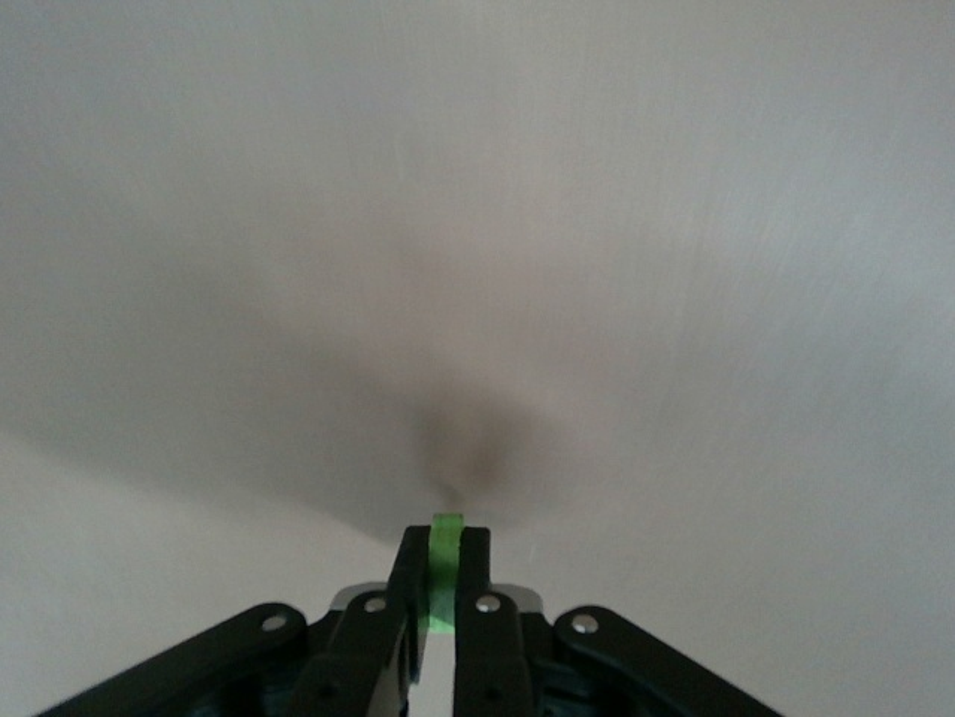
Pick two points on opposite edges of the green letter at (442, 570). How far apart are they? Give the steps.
Real size ≈ 2.9 cm
Edges: (437, 630), (448, 514)
Apparent size = sqrt((448 - 437)^2 + (630 - 514)^2) = 117 px
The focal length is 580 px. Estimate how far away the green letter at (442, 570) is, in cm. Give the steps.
Distance = focal length * real size / apparent size = 580 * 2.9 / 117 = 14.4 cm
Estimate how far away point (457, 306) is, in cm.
15.0
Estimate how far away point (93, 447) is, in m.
0.17
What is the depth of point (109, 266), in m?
0.15
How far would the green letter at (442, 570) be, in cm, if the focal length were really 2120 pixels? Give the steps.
Distance = focal length * real size / apparent size = 2120 * 2.9 / 117 = 52.5 cm
